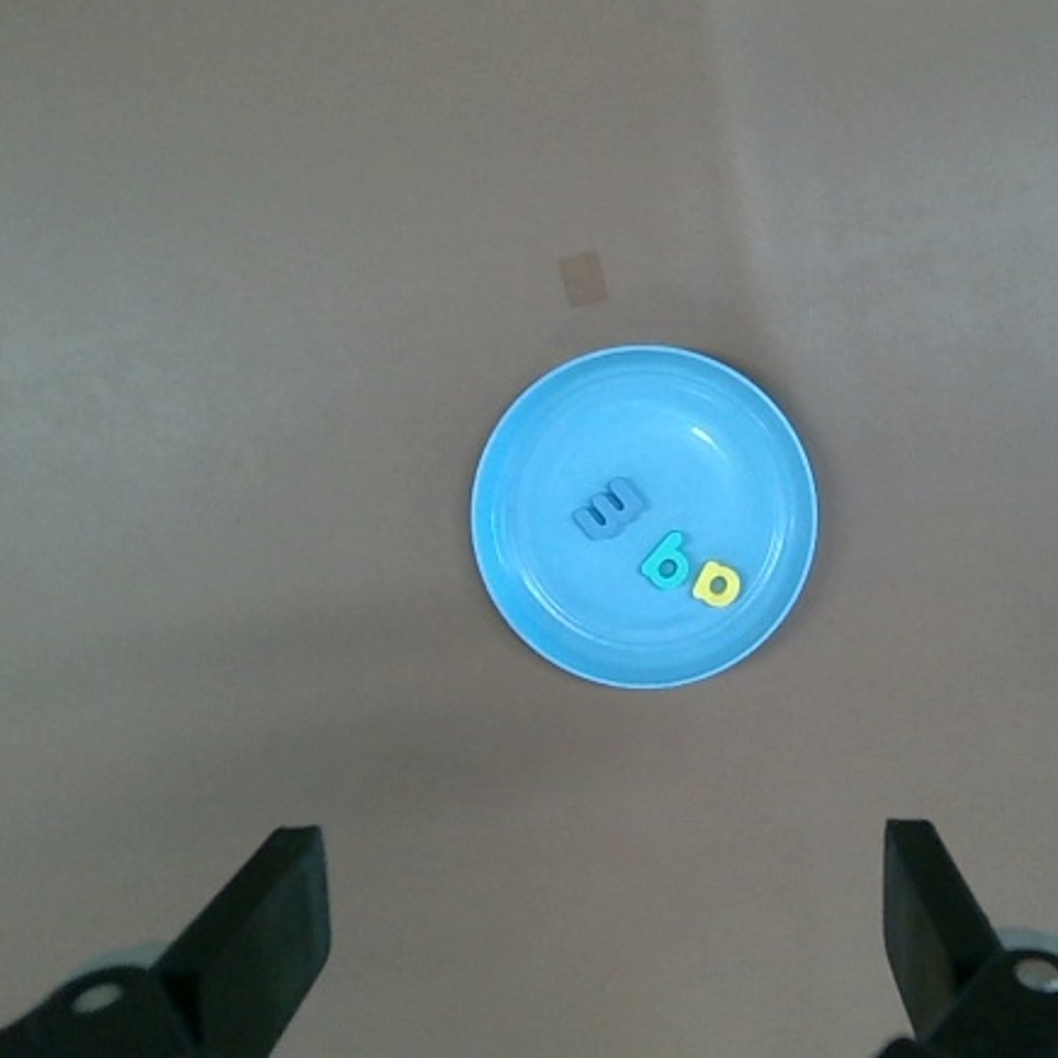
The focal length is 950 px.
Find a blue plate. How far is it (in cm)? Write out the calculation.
Position in the image: (643, 492)
Opposite edges: (473, 516), (815, 516)
Size in the image = 815 - 473 = 342 px
True size ≈ 19.7 cm
Distance from the camera = focal length × true size / size in the image = 950 × 19.7 / 342 = 54.7 cm
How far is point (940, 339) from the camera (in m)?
0.555
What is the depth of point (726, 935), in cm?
58.4
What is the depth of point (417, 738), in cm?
57.7
